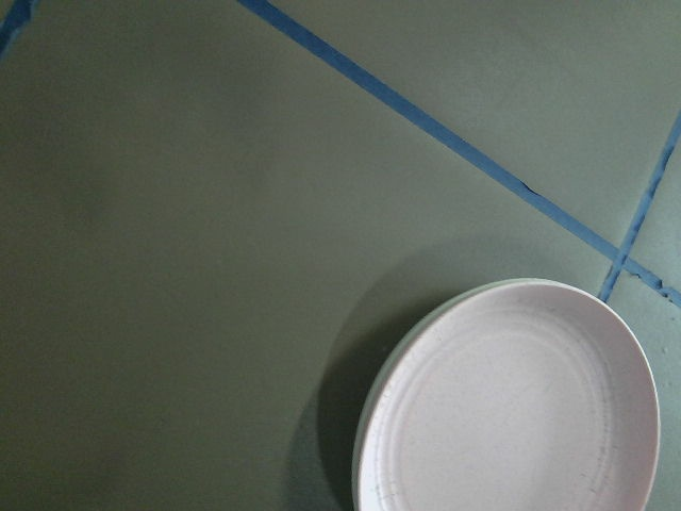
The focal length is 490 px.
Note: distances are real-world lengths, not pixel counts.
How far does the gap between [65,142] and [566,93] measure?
0.318 meters

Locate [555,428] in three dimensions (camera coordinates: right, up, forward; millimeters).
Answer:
(145, -115, 333)

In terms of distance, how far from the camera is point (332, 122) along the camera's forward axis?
0.948ft

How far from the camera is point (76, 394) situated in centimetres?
25.2

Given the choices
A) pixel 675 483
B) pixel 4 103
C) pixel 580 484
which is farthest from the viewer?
pixel 675 483

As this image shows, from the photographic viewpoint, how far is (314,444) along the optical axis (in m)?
0.286

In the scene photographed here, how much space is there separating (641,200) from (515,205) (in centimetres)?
11.6

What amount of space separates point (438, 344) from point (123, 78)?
0.230 metres

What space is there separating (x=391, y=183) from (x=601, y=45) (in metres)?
0.197

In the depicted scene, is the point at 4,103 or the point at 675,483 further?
the point at 675,483

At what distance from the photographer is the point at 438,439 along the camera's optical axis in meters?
0.305

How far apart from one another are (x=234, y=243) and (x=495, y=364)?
0.181 meters

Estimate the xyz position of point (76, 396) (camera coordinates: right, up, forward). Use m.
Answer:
(-0.135, -0.070, 0.252)

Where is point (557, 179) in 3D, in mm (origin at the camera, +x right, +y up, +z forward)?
(150, 55, 345)

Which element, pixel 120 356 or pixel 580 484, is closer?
pixel 120 356

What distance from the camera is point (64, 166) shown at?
24.8cm

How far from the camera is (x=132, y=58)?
0.844ft

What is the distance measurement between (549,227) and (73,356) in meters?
0.301

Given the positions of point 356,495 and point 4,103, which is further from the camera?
point 356,495

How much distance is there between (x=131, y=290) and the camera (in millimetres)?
258

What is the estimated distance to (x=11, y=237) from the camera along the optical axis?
0.793 feet

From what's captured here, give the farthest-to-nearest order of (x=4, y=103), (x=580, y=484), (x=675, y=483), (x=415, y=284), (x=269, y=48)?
(x=675, y=483) → (x=580, y=484) → (x=415, y=284) → (x=269, y=48) → (x=4, y=103)

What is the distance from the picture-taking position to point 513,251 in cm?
32.7
